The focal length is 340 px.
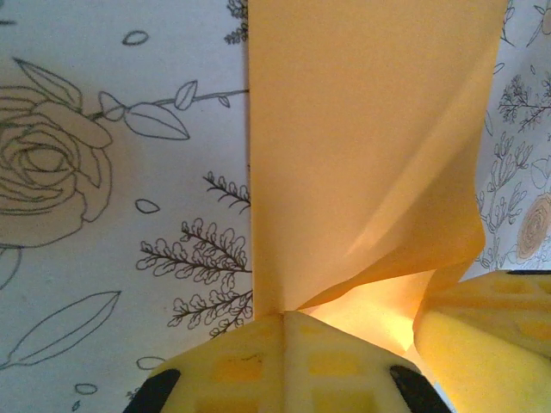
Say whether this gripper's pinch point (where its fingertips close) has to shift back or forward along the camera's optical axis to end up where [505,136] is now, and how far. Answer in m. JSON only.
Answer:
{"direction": "forward", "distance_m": 0.042}

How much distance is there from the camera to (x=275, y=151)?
0.078 meters

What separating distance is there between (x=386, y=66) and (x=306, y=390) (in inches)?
3.15

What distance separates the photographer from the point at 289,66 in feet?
0.243

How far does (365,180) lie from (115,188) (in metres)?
0.066

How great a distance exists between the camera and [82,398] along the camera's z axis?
0.069 meters

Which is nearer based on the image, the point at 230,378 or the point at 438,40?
the point at 230,378

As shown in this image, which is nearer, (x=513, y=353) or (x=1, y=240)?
(x=1, y=240)

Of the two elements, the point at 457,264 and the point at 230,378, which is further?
the point at 457,264

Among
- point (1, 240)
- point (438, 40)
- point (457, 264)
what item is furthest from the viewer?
point (457, 264)

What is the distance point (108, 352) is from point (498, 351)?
90mm

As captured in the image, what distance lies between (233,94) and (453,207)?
0.099m

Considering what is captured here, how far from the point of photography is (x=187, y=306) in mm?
77

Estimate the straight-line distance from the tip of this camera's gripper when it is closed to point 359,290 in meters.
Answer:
0.029

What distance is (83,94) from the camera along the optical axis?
55mm

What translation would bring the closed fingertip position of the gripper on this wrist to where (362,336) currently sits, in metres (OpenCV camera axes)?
(0.027, 0.011, 0.023)

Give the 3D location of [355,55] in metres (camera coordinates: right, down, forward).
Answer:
(0.019, -0.038, 0.083)

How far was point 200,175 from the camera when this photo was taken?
0.229 feet

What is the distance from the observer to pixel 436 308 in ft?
0.327

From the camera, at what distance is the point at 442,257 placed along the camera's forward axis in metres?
0.132

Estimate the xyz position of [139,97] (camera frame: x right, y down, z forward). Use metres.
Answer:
(-0.025, -0.020, 0.060)

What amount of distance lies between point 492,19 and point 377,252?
0.086 meters

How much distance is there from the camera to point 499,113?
0.128 m

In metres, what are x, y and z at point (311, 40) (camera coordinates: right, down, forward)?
(0.007, -0.037, 0.075)

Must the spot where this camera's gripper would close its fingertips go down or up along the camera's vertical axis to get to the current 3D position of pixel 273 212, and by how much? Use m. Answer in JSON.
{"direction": "up", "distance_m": 0.033}

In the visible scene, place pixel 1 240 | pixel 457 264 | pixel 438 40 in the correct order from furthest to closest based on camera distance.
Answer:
pixel 457 264 > pixel 438 40 > pixel 1 240

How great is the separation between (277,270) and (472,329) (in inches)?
2.10
